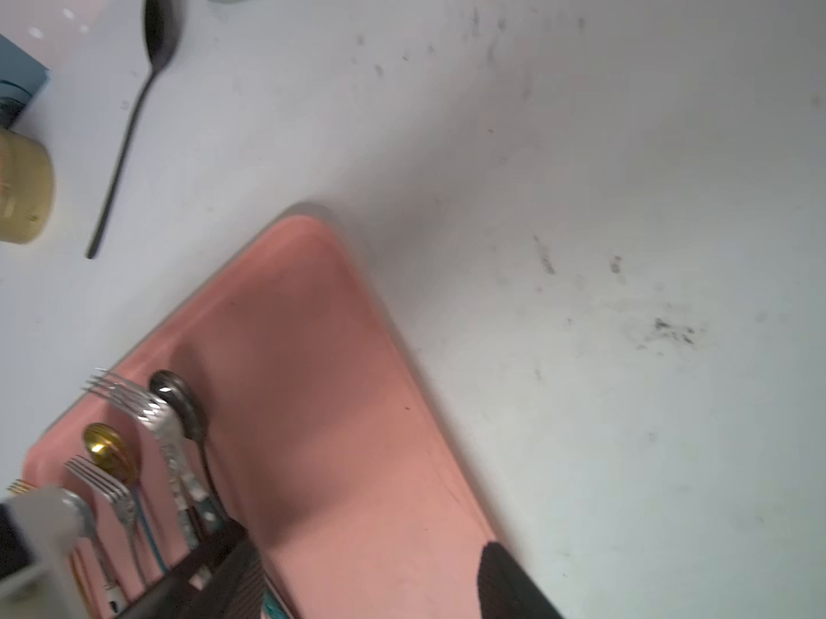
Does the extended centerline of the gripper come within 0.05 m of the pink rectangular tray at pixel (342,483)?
No.
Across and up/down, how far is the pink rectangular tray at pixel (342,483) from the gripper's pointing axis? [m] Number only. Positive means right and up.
[-0.018, -0.099]
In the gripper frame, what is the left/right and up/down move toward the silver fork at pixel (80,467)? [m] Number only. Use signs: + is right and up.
[-0.231, -0.134]
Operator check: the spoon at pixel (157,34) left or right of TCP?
left
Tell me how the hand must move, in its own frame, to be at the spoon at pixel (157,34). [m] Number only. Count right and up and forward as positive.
[-0.167, 0.153, 0.305]
